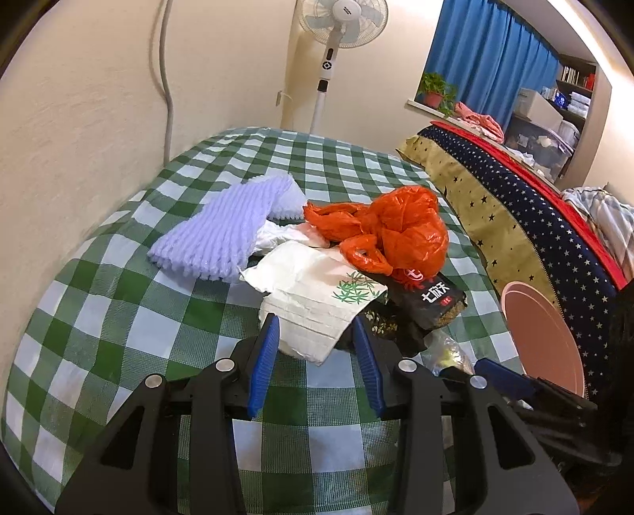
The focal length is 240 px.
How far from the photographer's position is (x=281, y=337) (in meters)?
0.13

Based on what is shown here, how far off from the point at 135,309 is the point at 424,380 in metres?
0.17

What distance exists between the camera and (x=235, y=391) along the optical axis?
6.8 cm

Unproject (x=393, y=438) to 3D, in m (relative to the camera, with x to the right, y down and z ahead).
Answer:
(0.048, 0.114, 0.119)

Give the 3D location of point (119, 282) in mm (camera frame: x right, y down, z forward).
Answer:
(-145, 17, 136)

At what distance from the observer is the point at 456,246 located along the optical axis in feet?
0.94

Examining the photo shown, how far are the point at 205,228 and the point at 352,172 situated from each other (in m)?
0.31

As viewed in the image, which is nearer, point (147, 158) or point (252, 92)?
point (147, 158)

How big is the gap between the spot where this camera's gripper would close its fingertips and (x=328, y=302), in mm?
13

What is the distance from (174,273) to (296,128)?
1.46 metres

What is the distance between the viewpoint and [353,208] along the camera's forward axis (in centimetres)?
21.2

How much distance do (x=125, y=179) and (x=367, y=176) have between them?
1.249 ft

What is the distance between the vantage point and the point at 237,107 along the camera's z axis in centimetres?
54.0

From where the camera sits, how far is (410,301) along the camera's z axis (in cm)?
15.6

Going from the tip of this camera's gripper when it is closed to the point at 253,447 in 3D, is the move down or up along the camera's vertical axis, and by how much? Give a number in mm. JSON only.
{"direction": "down", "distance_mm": 68}

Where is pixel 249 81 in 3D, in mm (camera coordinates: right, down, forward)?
(-196, -511, 547)

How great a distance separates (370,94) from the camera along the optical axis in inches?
47.76

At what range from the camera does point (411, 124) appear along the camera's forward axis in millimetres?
1340

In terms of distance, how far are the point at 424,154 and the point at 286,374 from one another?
3.445 feet

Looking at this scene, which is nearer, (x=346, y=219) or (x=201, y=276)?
(x=201, y=276)

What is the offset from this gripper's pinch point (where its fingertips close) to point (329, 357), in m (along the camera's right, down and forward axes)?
(0.008, 0.034, 0.029)

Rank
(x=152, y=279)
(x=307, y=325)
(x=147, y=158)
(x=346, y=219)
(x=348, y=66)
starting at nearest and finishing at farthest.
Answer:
1. (x=307, y=325)
2. (x=152, y=279)
3. (x=346, y=219)
4. (x=147, y=158)
5. (x=348, y=66)

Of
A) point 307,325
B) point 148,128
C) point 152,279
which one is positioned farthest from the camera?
point 148,128

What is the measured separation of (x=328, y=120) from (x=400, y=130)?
47.8cm

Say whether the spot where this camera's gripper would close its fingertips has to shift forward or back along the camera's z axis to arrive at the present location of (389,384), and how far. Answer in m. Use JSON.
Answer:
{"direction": "back", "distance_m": 0.060}

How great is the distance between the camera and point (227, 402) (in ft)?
0.21

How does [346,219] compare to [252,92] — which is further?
[252,92]
